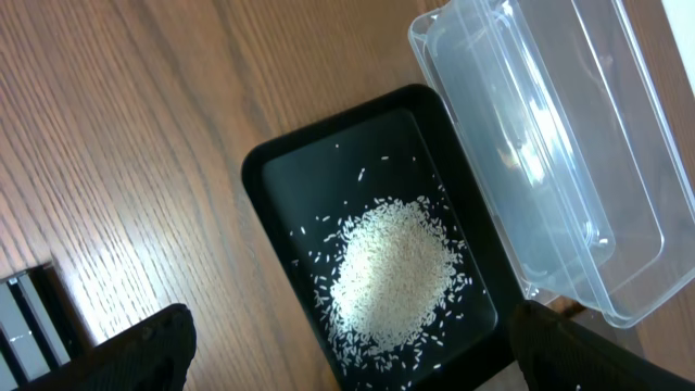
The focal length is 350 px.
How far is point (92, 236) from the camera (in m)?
0.27
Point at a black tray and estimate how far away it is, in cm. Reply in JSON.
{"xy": [300, 172], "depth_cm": 31.1}
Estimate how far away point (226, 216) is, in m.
0.29
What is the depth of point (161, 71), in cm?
28.4
